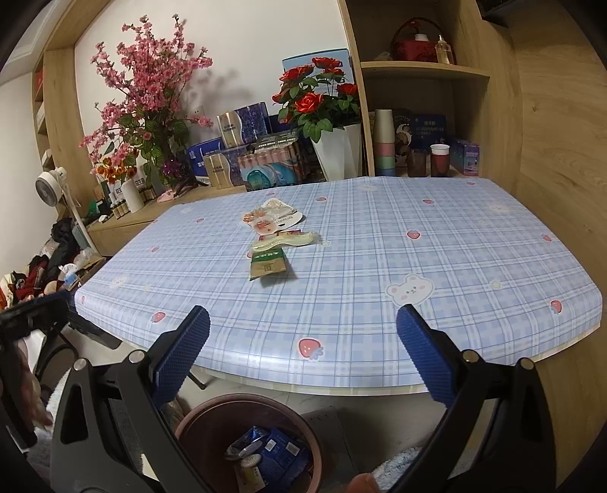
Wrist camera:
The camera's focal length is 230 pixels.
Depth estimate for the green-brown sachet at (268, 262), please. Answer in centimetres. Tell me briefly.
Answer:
The depth of the green-brown sachet at (268, 262) is 37.0 centimetres.
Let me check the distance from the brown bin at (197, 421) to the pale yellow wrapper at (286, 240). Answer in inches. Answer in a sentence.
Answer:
Going straight from the brown bin at (197, 421) to the pale yellow wrapper at (286, 240) covers 15.3 inches.
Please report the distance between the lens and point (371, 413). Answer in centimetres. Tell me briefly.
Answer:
Looking through the camera, point (371, 413) is about 51.8 centimetres away.
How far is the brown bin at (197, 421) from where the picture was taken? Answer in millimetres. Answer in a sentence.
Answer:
In camera coordinates, the brown bin at (197, 421) has a depth of 301 millimetres.
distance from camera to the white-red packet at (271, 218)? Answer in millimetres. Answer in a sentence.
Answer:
The distance from the camera to the white-red packet at (271, 218) is 523 millimetres.
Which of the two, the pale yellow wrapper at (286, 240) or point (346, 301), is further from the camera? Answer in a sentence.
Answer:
Of the pale yellow wrapper at (286, 240) and point (346, 301), the more distant from the viewpoint is the pale yellow wrapper at (286, 240).
